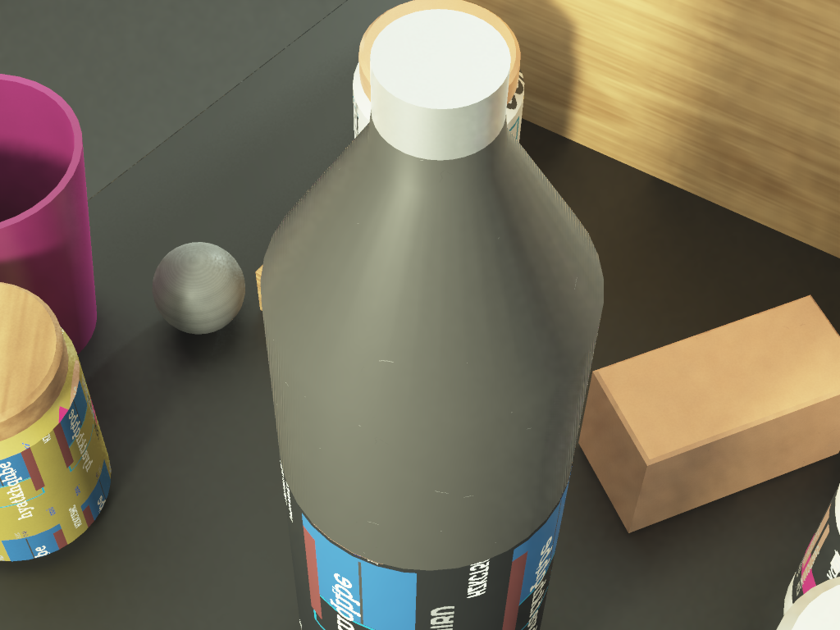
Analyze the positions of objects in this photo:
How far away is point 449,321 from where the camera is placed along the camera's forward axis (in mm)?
343

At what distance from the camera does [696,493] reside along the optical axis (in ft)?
1.946

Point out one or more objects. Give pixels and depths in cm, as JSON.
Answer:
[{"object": "bottle", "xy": [429, 350], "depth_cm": 34.6}, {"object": "block", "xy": [714, 413], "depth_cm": 56.5}]

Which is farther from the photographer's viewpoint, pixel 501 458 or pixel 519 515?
pixel 519 515

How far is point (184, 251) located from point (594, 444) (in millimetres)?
190

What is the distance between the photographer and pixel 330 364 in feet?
1.167

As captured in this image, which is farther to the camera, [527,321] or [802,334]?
[802,334]

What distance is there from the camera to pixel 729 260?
26.81 inches

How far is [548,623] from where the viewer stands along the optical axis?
575 millimetres

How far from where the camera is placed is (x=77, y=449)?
0.553 m

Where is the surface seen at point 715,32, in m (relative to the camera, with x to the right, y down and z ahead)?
(0.125, -0.119, 0.625)

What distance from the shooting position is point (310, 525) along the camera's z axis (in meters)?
0.429

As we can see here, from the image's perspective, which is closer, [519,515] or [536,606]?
[519,515]

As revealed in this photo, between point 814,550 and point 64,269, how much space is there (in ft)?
1.006

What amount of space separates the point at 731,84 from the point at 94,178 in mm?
1354

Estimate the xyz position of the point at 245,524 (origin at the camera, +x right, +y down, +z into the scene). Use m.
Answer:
(-0.070, 0.084, 0.598)

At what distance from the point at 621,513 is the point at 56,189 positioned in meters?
0.255

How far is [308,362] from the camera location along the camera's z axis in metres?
0.360
